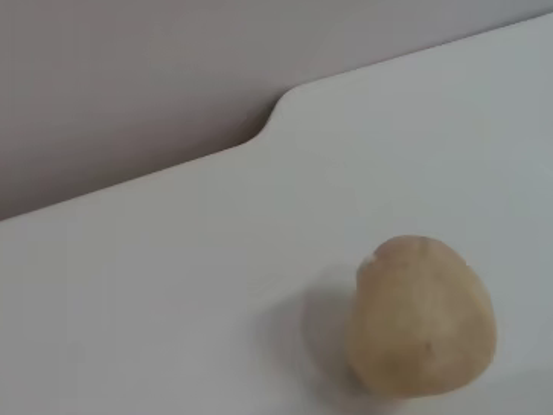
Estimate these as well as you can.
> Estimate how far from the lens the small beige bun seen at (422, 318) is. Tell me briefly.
Around 33.7 centimeters.
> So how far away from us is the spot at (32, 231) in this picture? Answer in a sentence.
That's 36.5 centimeters.
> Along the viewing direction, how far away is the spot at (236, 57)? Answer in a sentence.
Its depth is about 42.7 centimeters.
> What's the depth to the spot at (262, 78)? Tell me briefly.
Around 45.5 centimeters.
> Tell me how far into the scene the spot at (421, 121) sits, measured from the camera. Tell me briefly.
50.1 centimeters or so.
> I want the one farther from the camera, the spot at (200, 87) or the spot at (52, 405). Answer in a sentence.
The spot at (200, 87) is further away.
